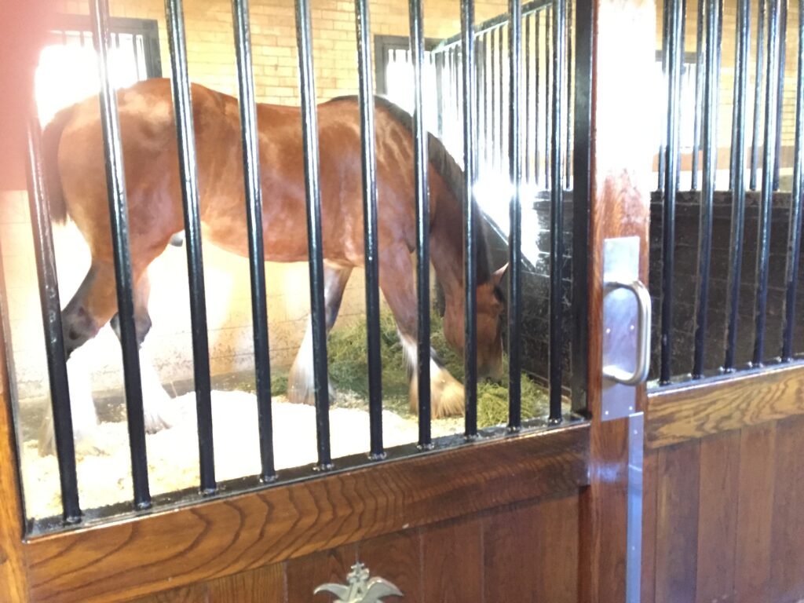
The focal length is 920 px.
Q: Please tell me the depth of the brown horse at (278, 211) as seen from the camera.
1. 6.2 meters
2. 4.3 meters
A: 2
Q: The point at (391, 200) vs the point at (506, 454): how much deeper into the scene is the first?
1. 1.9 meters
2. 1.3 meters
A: 1
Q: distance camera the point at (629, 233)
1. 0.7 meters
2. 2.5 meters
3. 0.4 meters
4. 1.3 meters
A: 2
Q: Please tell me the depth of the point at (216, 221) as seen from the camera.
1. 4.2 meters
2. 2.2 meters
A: 1
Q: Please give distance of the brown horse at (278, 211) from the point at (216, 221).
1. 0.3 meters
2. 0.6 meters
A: 1
